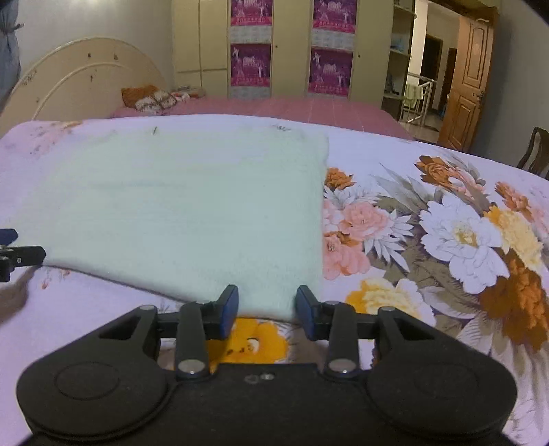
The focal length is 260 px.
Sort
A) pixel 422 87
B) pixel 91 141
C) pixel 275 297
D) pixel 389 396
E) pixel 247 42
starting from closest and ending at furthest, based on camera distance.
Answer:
pixel 389 396, pixel 275 297, pixel 91 141, pixel 247 42, pixel 422 87

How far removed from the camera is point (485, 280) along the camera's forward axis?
0.544ft

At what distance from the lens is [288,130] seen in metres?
0.353

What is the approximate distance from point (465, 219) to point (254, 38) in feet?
7.814

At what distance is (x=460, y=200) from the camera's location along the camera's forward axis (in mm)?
254

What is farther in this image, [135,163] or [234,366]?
[135,163]

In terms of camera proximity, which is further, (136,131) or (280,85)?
(280,85)

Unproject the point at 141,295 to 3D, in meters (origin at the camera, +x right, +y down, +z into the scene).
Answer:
(-0.090, 0.043, 0.161)

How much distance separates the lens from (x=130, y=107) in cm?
144.0

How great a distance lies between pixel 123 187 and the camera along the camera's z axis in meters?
0.243

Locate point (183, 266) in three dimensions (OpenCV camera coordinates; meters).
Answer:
(-0.060, 0.022, 0.171)

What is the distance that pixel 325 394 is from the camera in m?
0.049

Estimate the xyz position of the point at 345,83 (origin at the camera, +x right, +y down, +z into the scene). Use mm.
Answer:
(695, -1399, 2021)

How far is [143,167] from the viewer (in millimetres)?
274

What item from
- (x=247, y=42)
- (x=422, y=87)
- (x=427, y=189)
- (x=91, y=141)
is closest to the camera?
(x=427, y=189)

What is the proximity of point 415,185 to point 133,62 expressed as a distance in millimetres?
2048

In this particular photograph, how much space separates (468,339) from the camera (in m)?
0.131

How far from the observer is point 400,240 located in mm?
202

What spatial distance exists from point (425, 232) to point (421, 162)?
0.565ft

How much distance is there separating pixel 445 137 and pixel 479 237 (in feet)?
10.779

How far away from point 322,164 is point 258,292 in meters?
0.184

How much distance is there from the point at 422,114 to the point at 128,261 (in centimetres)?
471.6

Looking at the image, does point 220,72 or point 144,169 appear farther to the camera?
point 220,72
